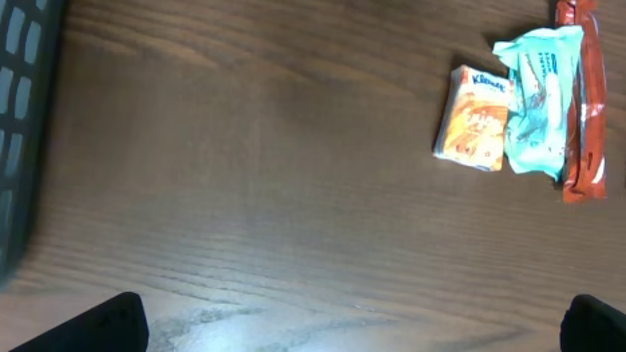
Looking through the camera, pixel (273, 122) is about 35 cm away.
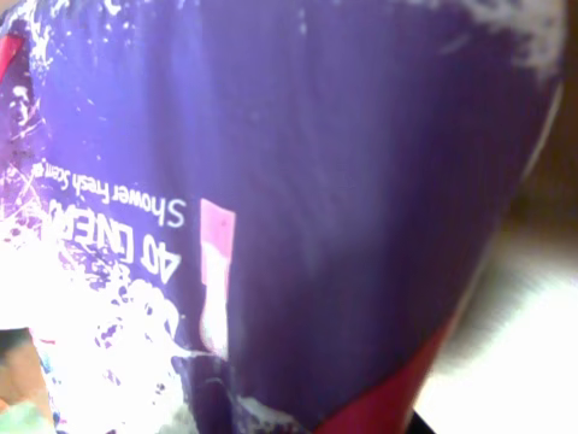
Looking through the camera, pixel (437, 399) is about 13 cm away.
